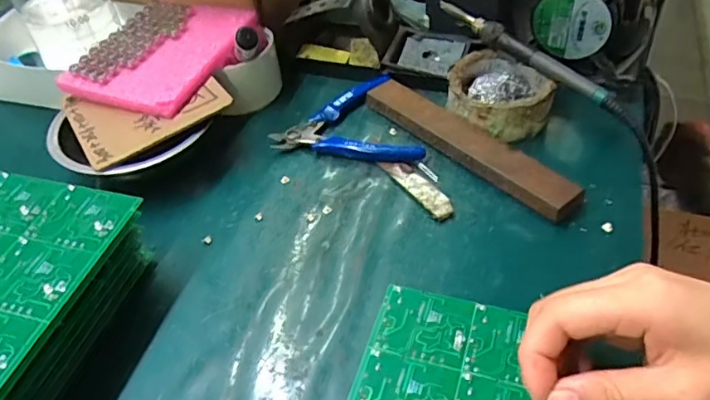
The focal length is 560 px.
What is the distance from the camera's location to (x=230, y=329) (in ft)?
1.122

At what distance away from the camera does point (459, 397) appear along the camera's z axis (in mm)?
290

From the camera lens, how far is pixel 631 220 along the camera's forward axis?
37.3 cm

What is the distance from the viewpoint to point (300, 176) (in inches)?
17.30

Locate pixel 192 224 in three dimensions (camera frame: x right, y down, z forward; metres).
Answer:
(-0.119, 0.018, 0.406)

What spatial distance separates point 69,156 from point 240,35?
0.158 metres

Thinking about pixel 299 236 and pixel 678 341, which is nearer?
pixel 678 341

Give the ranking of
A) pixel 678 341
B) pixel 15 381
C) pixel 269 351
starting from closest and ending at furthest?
1. pixel 678 341
2. pixel 15 381
3. pixel 269 351

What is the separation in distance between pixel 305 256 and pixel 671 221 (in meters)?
0.617

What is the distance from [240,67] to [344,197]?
155 millimetres

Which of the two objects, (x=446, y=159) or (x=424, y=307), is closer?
(x=424, y=307)

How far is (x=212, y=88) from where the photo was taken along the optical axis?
447 mm

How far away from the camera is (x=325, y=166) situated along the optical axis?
450 mm

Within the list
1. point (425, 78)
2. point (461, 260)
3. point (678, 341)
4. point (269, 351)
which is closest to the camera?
point (678, 341)

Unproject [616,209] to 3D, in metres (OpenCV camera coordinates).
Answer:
(0.179, 0.007, 0.382)

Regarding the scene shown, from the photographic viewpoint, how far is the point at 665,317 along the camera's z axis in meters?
0.229

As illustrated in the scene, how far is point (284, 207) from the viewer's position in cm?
42.0

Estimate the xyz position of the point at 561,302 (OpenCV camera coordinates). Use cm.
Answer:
(9.2, 4.6, 24.8)

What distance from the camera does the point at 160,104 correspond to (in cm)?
42.8

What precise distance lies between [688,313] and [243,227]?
28.2cm

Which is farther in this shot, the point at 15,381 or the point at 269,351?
the point at 269,351

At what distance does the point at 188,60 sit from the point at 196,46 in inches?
0.83

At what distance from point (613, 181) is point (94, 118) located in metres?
0.403
